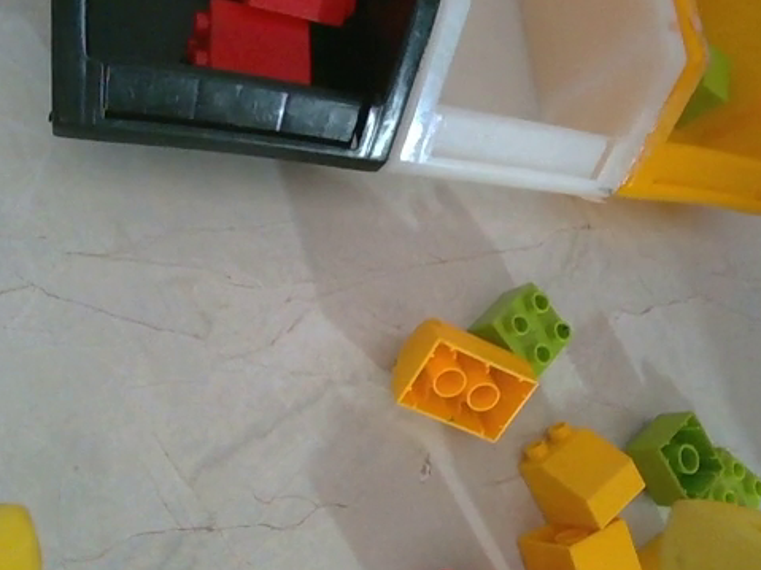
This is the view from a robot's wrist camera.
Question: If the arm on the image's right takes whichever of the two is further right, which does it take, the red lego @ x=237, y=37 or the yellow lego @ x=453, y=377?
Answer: The yellow lego

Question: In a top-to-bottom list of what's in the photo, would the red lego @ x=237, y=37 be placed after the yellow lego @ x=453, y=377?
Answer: No

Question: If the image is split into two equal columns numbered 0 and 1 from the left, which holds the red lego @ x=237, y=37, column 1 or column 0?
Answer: Column 0

